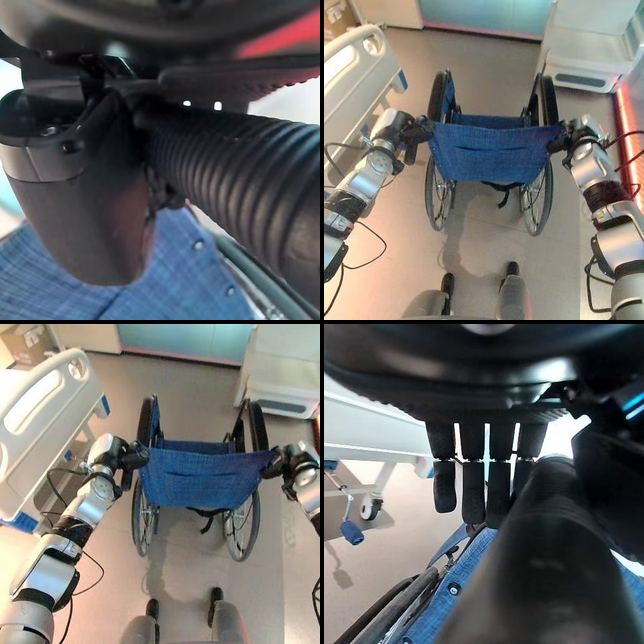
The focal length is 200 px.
Say which is more distant from the camera: pixel (170, 193) or pixel (311, 210).
pixel (170, 193)
How much distance lies between pixel (175, 157) and pixel (170, 193), point to point, in centimetres?
2.8
Can you tell how far pixel (132, 239) is from the camera, in centimetres?
7.8
How far does pixel (307, 152) lie from the point of view of this shot, in centimetres?
4.3
Distance of pixel (116, 84) from the lens, in centimetres?
6.8
How far off is pixel (130, 214) from whoever took this picture, in centimetres?
7.6
Is pixel (175, 157) nearer than 15 cm to the camera or not? Write 1 for yes and 0 for no.
1
